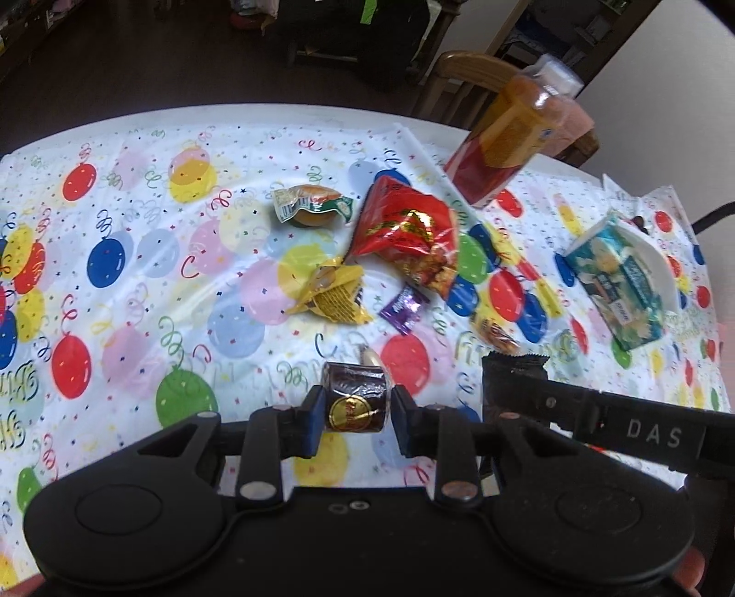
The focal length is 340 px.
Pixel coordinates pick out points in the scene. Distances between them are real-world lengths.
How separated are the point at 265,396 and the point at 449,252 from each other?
16.9 centimetres

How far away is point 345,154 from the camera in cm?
32.7

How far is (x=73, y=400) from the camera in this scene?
17.7cm

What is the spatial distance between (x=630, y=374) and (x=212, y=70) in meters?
1.951

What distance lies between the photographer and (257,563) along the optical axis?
42 mm

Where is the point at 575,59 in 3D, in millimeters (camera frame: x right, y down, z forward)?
(1803, -2122, 1838)

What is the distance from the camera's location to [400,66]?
1.388 m

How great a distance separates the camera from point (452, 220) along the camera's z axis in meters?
0.258

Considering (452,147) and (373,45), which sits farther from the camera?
(373,45)

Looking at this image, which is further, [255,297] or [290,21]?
[290,21]

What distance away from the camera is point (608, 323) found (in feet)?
1.163

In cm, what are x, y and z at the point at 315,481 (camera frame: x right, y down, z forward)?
(-3.1, 11.6, 21.4)

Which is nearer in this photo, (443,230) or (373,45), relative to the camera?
(443,230)

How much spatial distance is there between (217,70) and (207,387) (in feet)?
5.836

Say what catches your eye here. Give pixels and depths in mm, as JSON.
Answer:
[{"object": "brown round-wrapped sweet", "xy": [354, 398], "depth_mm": 149}, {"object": "balloon tablecloth", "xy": [138, 257], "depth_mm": 230}]

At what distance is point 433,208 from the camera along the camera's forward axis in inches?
9.93

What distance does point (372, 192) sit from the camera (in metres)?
0.296

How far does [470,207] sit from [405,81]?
1784mm
